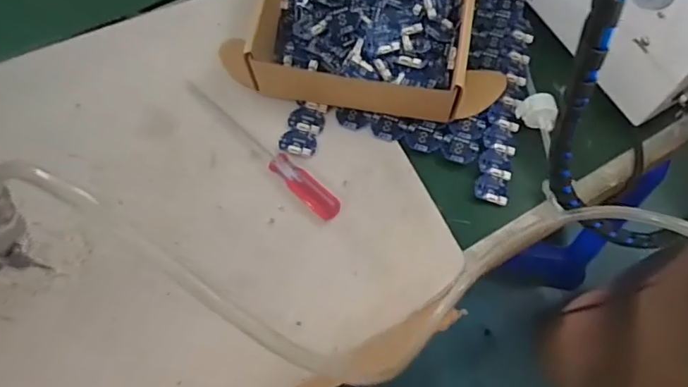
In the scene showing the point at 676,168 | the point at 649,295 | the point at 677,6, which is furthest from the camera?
the point at 676,168

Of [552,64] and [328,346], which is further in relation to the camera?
[552,64]

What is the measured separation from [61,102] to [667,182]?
747 millimetres

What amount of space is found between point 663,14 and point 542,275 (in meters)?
0.85

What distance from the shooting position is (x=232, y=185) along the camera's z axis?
1.381 ft

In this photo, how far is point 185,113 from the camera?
0.43m

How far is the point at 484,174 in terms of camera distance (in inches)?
16.05

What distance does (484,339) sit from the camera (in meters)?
1.07

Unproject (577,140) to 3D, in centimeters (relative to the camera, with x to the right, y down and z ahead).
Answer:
(19.7, -4.5, 42.3)

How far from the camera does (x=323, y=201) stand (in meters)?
0.40

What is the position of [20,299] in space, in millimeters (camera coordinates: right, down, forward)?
(-230, 76, 399)

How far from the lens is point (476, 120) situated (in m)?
0.42

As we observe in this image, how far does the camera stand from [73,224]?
402 mm

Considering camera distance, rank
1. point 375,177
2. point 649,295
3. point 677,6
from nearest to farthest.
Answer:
1. point 677,6
2. point 375,177
3. point 649,295

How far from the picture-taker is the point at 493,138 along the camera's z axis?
16.45 inches

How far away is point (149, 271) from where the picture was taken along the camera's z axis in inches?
15.60

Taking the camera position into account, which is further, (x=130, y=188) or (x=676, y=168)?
(x=676, y=168)

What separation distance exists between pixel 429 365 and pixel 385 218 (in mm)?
728

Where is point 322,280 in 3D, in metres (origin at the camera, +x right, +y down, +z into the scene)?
(-0.015, 0.064, 0.387)

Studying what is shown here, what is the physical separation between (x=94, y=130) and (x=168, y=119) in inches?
3.10

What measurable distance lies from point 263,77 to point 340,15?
0.265 ft

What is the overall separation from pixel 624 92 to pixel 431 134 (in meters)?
0.16

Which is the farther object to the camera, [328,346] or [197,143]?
[197,143]
